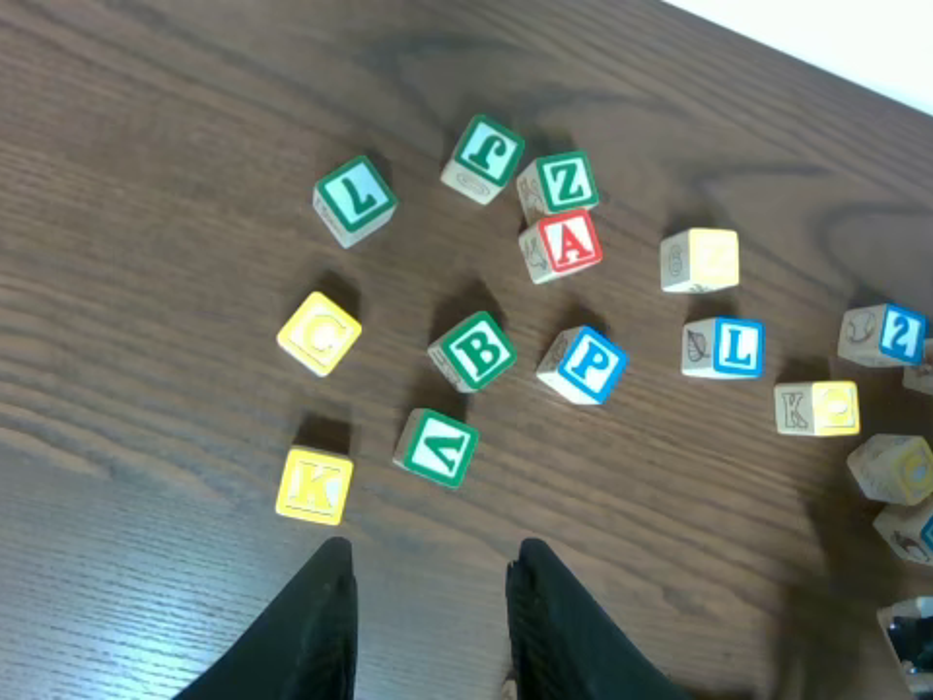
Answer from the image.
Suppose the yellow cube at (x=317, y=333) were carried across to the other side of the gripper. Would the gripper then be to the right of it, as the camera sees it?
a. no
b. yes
a.
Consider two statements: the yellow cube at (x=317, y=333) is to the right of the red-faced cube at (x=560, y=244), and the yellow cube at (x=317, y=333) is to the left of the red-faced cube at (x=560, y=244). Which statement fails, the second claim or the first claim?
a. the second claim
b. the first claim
b.
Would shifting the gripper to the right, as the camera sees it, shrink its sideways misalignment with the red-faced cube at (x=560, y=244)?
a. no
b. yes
b.
